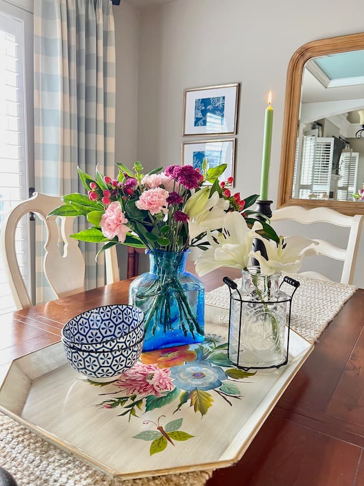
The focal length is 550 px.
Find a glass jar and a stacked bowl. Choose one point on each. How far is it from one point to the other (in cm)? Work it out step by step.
Glass jar: at (257, 320), depth ~ 95.3 cm
Stacked bowl: at (104, 341), depth ~ 89.5 cm
Difference across the image ~ 25.9 cm
Depth difference = 95.3 - 89.5 = 5.8 cm
Straight-line distance = sqrt(difference across the image**2 + depth difference**2) = sqrt(25.9**2 + 5.8**2) = 26.5 cm
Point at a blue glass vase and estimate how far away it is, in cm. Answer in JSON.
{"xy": [169, 301], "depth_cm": 103.0}
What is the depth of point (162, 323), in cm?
103.7
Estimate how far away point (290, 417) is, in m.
0.872
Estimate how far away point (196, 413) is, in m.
0.838
